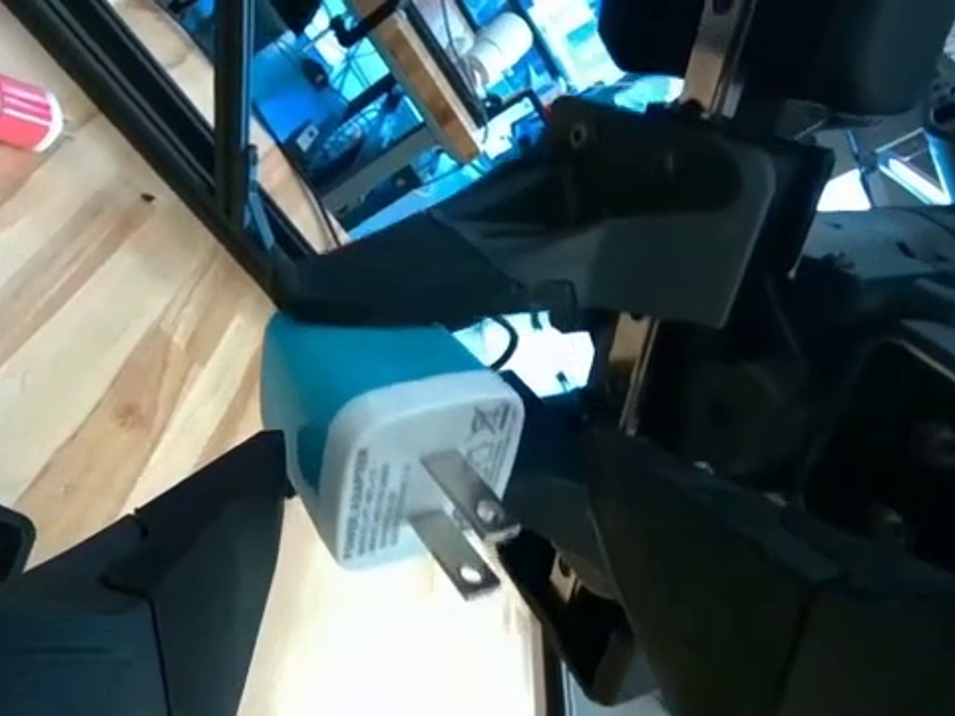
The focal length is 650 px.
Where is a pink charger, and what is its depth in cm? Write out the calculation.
Location: (18, 118)
Edges: (8, 144), (27, 83)
Apparent span = √((27 - 8)² + (144 - 83)²) = 64 px
True span ≈ 3.5 cm
Distance = focal length · true span / apparent span = 650 · 3.5 / 64 = 35.5 cm
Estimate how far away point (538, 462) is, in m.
0.137
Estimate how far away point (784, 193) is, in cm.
10.9
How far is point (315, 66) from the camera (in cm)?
254.0
